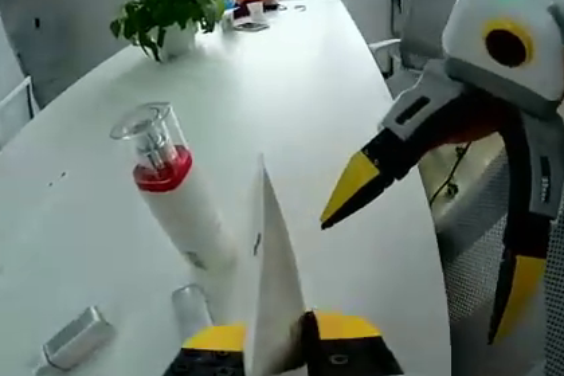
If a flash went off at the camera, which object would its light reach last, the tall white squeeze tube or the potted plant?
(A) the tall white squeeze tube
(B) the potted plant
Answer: B
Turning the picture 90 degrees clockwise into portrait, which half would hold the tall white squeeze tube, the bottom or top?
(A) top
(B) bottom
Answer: A
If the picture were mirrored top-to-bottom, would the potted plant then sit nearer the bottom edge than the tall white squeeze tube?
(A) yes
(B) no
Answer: A
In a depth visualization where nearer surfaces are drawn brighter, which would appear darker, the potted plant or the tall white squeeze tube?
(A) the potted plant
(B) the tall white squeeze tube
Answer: A
